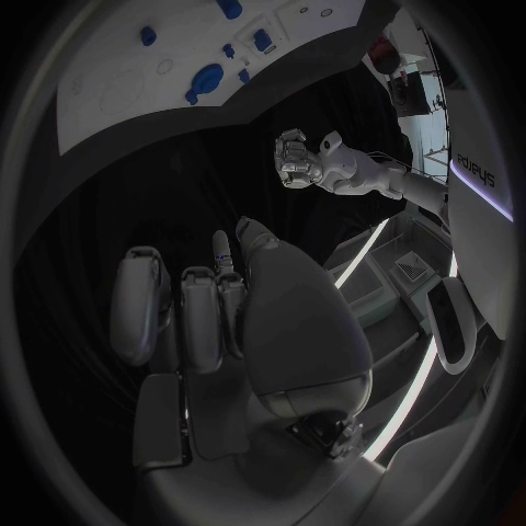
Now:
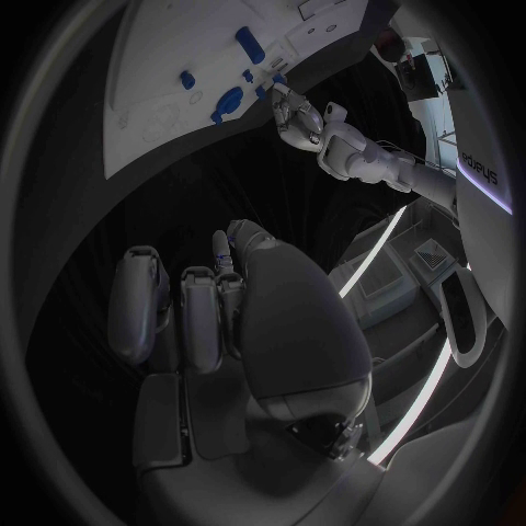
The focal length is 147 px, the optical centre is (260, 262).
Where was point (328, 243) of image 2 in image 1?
[309, 251]
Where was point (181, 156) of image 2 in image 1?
[152, 140]
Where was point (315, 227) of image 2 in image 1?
[296, 233]
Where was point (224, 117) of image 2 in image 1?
[200, 99]
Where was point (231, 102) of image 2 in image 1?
[208, 80]
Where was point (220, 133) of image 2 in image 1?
[199, 121]
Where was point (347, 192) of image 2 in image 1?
[330, 201]
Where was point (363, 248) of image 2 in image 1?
[344, 258]
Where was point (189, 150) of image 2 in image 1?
[161, 134]
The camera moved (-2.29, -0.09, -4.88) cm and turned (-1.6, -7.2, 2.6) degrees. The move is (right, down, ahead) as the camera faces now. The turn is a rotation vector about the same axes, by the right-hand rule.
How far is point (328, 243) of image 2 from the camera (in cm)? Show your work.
In image 1: (309, 251)
Lens distortion: small
Corrected for the turn = (309, 251) rotated by (1.6, 7.2, -2.6) degrees = (330, 243)
Shift in x = 330 - 328 = 2 px, too small to triangulate
Depth ≈ 120.0 cm
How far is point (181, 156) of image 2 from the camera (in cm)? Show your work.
In image 1: (152, 140)
Lens distortion: too large to triangulate
Depth ≈ 31.4 cm
